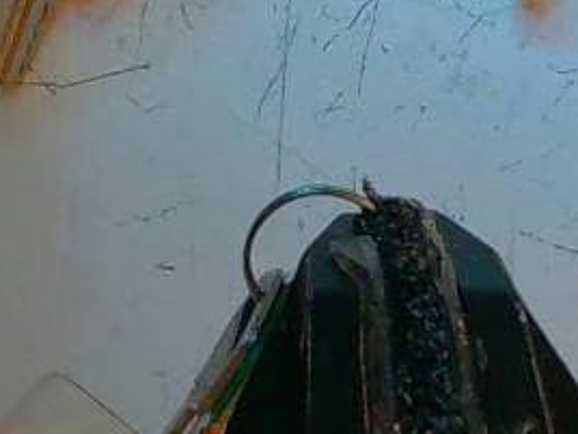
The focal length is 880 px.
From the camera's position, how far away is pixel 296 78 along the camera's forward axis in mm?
173

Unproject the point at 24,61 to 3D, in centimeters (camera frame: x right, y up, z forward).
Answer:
(-5.5, 3.3, 17.9)

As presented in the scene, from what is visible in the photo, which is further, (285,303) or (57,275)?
(57,275)

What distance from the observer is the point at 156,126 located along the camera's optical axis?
176mm

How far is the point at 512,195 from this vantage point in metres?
0.172

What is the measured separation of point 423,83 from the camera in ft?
0.563

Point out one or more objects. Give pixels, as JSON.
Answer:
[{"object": "key ring", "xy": [292, 227]}]

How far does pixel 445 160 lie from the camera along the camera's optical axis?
0.567 ft

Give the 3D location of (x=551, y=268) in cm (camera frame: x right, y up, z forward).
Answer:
(5.2, -1.0, 17.3)

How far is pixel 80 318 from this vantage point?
18.4 centimetres

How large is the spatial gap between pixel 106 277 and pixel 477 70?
0.087 meters

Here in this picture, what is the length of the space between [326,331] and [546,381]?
0.82 inches

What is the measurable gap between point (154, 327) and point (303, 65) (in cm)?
6.1

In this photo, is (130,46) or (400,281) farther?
(130,46)

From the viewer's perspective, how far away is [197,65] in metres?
0.174

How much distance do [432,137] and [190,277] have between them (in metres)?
0.056

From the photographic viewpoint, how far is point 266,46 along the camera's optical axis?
173 mm
